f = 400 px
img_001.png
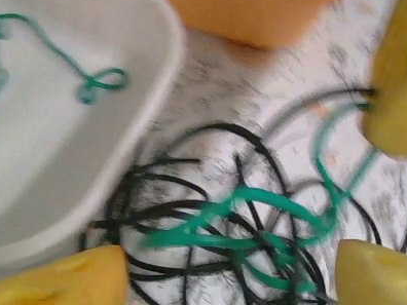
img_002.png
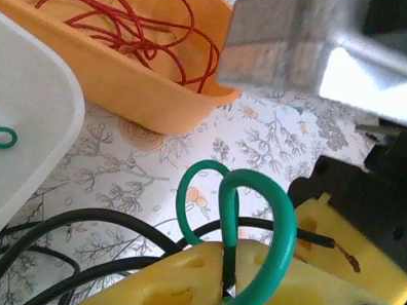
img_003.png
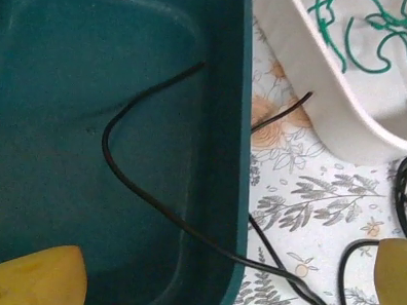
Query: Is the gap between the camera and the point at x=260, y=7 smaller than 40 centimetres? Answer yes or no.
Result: yes
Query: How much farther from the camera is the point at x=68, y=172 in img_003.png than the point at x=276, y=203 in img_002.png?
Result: 17.2 centimetres
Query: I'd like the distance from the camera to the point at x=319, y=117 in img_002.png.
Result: 48.8 centimetres
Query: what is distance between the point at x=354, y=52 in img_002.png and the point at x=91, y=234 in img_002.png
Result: 22.1 centimetres
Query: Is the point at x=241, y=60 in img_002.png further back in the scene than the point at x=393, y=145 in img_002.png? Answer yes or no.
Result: no
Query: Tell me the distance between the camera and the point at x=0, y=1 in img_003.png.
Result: 25.1 centimetres
